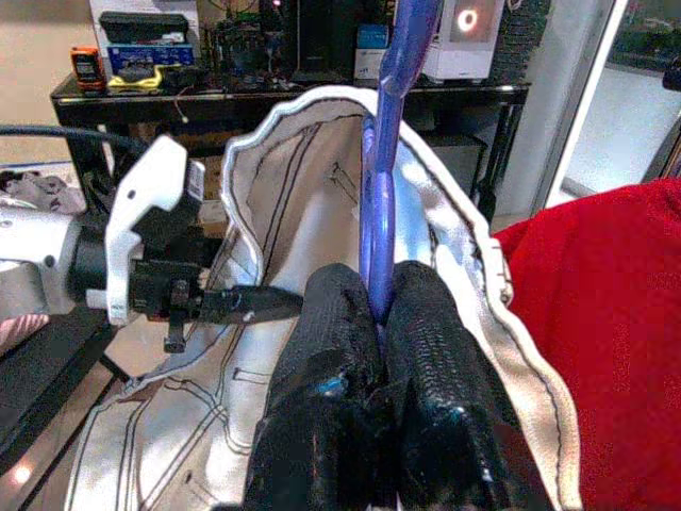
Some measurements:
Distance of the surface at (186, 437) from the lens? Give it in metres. 0.259 m
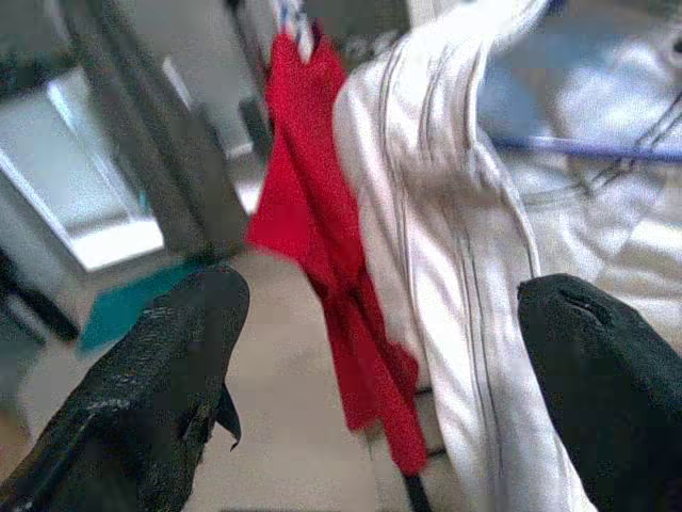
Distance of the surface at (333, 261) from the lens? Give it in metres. 0.479 m
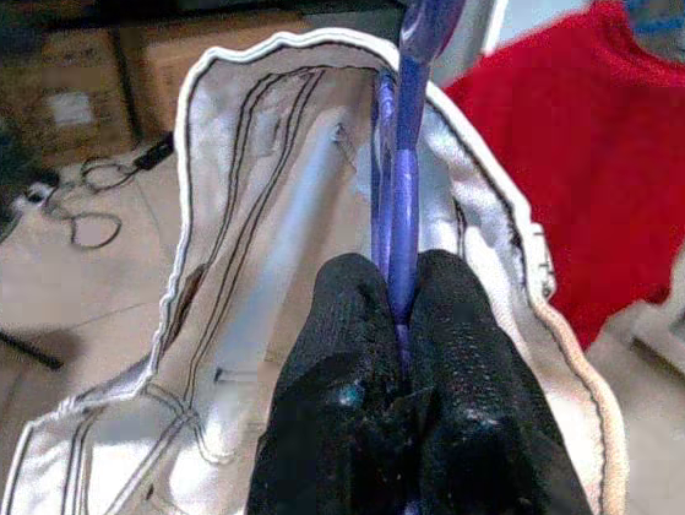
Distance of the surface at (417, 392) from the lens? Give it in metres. 0.065 m
